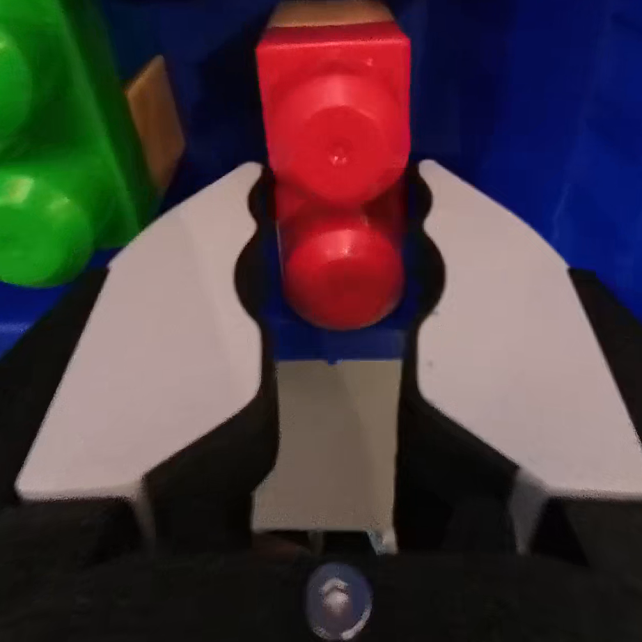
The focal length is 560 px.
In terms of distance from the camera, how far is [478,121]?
17.2cm

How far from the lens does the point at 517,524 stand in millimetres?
69

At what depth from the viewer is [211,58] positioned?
0.158 m

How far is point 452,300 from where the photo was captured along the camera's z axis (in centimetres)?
8.7

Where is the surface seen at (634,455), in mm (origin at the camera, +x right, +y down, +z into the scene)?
(36, 14, 68)

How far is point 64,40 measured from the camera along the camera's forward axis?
0.338ft

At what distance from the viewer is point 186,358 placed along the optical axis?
0.263ft

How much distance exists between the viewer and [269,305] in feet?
0.529

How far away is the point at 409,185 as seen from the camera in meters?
0.122

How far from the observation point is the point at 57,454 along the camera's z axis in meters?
0.071

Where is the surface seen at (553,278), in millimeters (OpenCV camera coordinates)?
(38, -8, 89)
